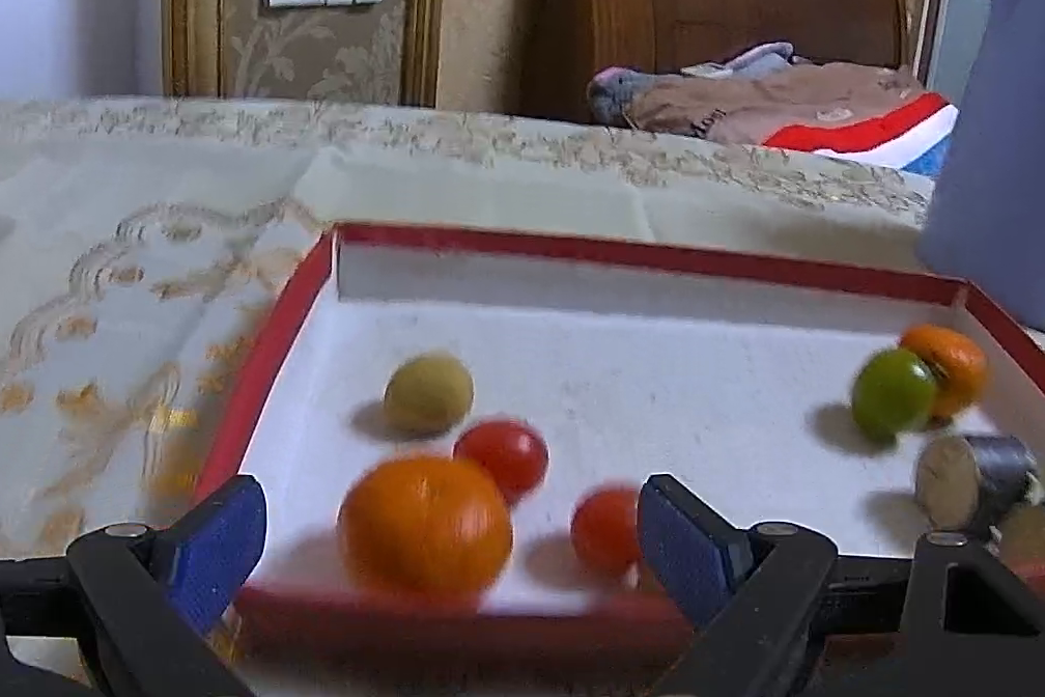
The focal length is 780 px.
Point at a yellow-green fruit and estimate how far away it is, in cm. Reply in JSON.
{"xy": [428, 391], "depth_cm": 24.7}
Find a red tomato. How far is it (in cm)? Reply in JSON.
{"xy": [509, 447], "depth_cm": 22.4}
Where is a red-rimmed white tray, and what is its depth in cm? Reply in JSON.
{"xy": [705, 367], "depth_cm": 30.7}
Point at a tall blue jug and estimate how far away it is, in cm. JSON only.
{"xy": [1044, 190], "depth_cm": 35.8}
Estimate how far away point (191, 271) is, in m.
0.353
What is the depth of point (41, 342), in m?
0.287
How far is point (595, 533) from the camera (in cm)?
19.8
